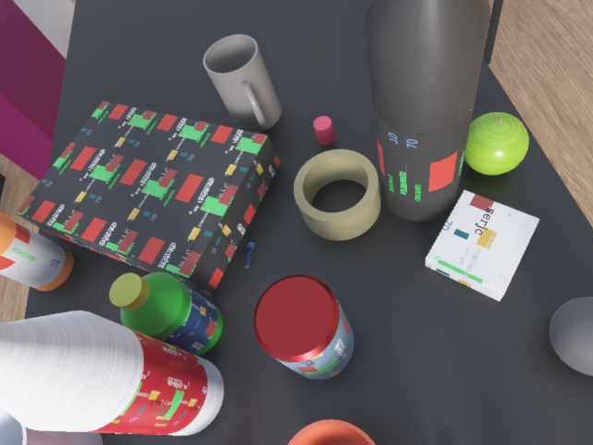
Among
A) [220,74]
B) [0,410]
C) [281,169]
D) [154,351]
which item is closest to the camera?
[154,351]

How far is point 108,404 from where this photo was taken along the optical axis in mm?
277

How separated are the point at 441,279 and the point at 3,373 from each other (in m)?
0.373

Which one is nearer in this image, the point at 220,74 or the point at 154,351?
the point at 154,351

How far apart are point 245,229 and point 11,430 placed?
0.302 meters

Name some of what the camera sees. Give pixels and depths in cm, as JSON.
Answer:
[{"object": "box", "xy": [156, 191], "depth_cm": 50.6}, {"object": "cap", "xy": [323, 130], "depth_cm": 52.8}]

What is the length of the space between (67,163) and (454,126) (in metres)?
0.500

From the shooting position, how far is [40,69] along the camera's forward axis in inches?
59.78

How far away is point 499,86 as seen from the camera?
530mm

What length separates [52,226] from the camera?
1.704 feet

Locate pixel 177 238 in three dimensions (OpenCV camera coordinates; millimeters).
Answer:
(-133, 18, 465)

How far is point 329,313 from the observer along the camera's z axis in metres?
0.330

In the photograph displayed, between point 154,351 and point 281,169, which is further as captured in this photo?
point 281,169

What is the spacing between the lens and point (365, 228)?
0.473 m

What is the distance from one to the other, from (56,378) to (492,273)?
37.0 cm

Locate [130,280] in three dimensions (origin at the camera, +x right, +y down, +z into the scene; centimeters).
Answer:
(-14.4, 5.0, 36.2)

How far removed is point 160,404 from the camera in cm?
32.9

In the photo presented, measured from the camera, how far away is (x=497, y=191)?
0.461 meters
